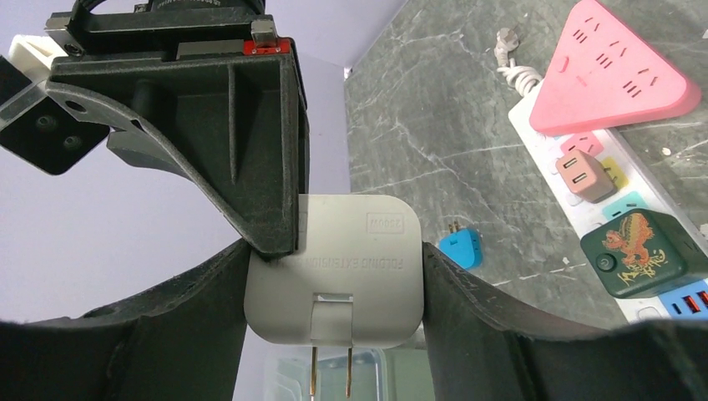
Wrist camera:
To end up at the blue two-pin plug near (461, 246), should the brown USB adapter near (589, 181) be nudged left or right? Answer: Left.
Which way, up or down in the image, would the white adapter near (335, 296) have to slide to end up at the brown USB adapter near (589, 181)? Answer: Up.
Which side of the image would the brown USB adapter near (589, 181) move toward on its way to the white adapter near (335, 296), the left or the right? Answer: Left.
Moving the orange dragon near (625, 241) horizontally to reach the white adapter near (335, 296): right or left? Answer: Left.
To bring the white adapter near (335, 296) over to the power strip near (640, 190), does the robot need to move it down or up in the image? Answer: Up.
